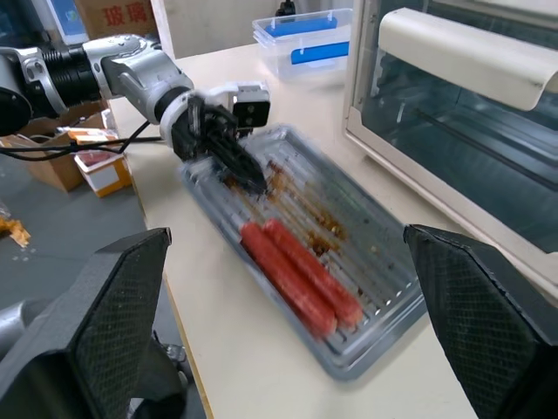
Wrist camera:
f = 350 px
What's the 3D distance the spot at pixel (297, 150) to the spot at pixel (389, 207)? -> 12.9 cm
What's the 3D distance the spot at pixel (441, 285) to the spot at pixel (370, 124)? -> 34.0 cm
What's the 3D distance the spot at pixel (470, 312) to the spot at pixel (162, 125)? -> 31.7 cm
